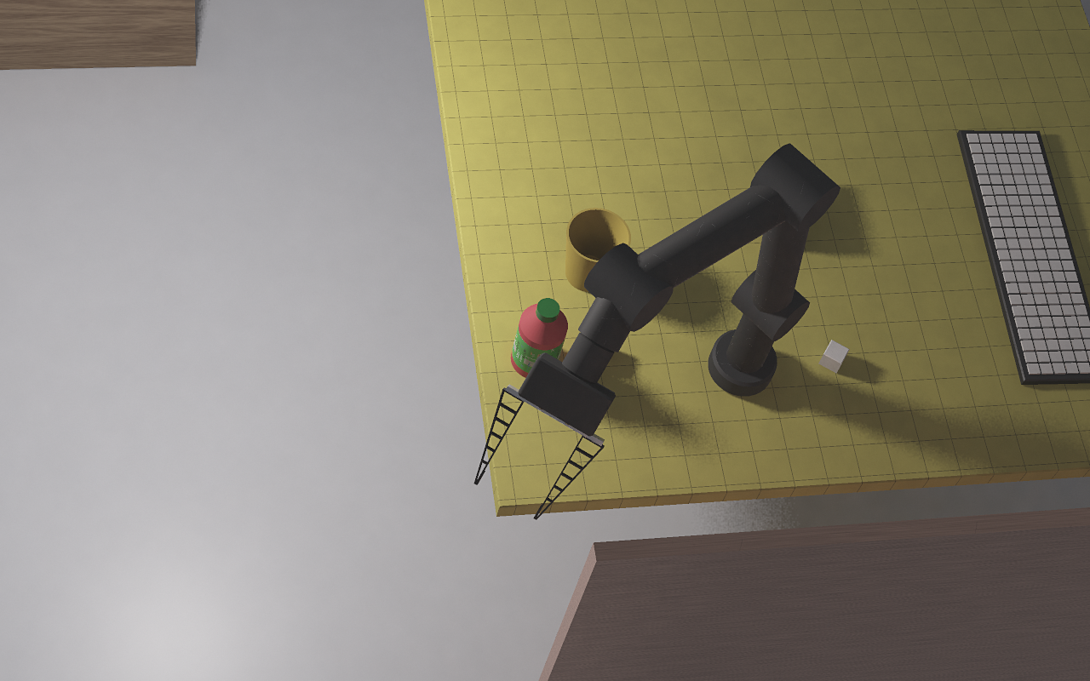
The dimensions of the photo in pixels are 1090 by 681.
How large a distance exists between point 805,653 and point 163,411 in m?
1.415

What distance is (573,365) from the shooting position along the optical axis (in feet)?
7.103

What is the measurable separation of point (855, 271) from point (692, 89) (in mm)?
378

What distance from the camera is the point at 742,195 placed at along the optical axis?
2.153m

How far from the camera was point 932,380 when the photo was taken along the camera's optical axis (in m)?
2.668

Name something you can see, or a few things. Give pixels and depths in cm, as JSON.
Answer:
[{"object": "bottle", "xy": [538, 334], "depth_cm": 249.2}, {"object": "cup", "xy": [591, 242], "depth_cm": 266.6}]

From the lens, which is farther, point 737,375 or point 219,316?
point 219,316

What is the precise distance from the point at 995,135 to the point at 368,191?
117.9cm

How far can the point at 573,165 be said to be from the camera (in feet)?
9.080

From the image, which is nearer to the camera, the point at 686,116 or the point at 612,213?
the point at 612,213

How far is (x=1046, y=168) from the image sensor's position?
287.5 centimetres

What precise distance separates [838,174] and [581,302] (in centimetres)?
46.6

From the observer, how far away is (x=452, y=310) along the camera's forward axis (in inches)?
134.05

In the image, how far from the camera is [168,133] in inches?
138.19

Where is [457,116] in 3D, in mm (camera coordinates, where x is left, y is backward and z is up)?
(127, -2783, 326)

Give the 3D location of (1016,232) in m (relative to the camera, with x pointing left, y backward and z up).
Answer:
(-0.690, -2.804, 0.158)

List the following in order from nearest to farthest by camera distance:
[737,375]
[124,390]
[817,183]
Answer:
[817,183], [737,375], [124,390]

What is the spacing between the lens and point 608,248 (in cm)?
266.1
